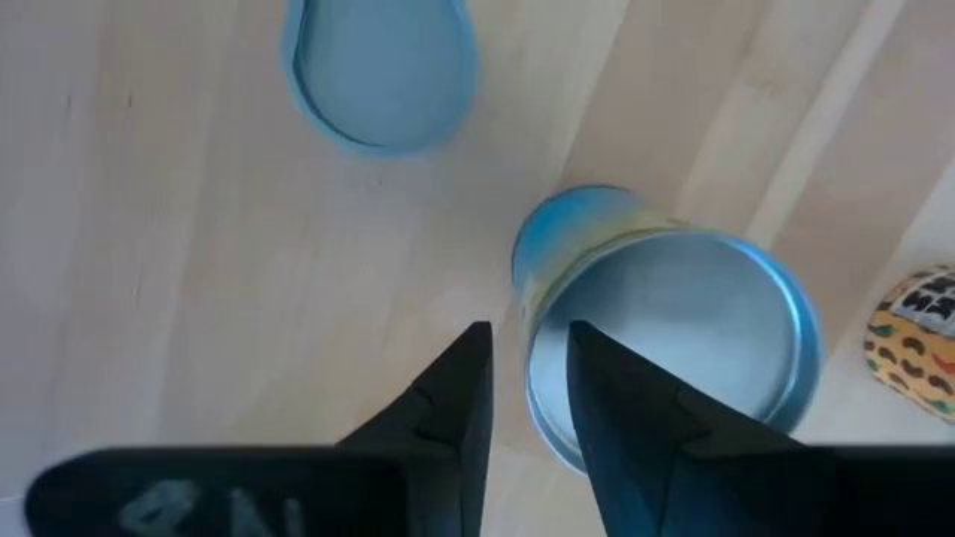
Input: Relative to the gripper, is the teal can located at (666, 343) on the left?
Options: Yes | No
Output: No
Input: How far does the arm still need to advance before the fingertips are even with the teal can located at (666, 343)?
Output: 14 millimeters.
